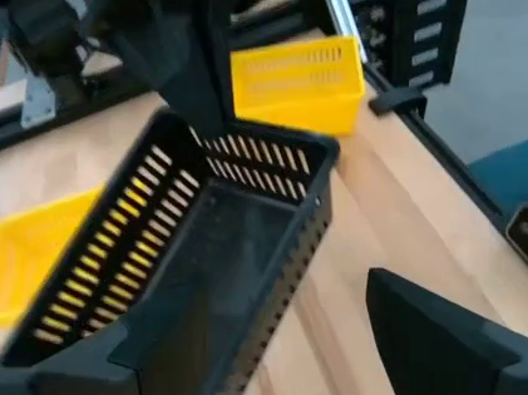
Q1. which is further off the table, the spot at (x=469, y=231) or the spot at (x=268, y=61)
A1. It's the spot at (x=268, y=61).

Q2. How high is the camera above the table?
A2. It's 0.318 meters up.

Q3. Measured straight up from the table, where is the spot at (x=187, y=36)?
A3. It's 0.230 meters up.

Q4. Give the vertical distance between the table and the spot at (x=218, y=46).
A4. Its height is 0.218 meters.

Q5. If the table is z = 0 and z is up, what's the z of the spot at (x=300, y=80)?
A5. It's 0.016 meters up.

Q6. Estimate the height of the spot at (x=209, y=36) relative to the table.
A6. Its height is 0.224 meters.

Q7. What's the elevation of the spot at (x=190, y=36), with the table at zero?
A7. It's 0.229 meters up.

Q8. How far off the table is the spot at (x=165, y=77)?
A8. It's 0.220 meters up.

